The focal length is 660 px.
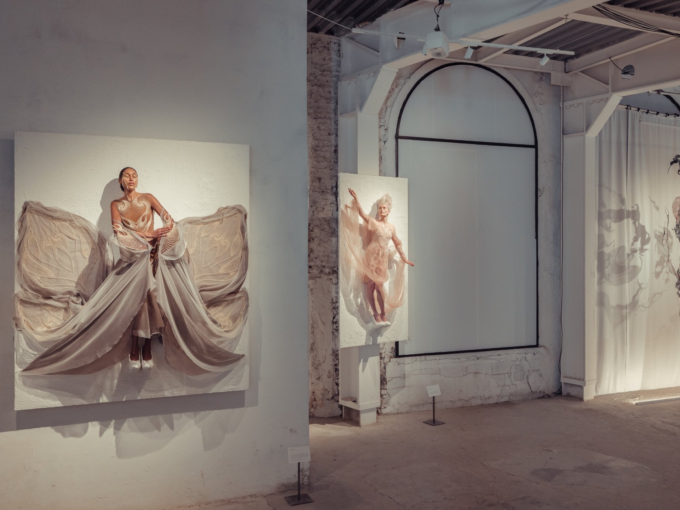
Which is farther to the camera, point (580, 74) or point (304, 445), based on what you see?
point (580, 74)

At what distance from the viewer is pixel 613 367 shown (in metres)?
7.65

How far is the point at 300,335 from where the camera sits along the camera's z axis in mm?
4727

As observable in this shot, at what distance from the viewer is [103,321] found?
4.15 m

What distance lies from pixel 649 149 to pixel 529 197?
5.76 feet

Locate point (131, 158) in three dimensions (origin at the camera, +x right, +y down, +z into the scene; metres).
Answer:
(-1.31, -0.61, 4.24)

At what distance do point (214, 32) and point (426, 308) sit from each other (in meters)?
3.72

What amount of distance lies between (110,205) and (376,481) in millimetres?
2729

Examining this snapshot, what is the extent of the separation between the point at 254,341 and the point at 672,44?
5.28 m

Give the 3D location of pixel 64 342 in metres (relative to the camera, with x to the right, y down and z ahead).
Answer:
(-1.66, 0.53, 4.08)

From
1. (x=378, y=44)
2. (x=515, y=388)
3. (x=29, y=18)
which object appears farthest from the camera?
(x=515, y=388)

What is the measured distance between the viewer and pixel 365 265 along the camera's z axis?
635 cm

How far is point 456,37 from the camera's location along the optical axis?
546 cm

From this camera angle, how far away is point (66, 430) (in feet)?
13.7

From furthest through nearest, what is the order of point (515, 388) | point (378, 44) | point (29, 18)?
point (515, 388) > point (378, 44) > point (29, 18)

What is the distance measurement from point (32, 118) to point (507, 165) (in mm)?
5049

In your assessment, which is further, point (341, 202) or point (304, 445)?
point (341, 202)

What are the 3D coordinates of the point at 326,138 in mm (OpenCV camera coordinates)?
(-136, -1198, 6823)

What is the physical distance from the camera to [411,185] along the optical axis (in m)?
7.00

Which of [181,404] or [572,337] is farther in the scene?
[572,337]

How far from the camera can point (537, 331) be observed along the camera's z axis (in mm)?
7616

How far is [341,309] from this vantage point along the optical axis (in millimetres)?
6216

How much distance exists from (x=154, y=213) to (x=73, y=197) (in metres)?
0.48
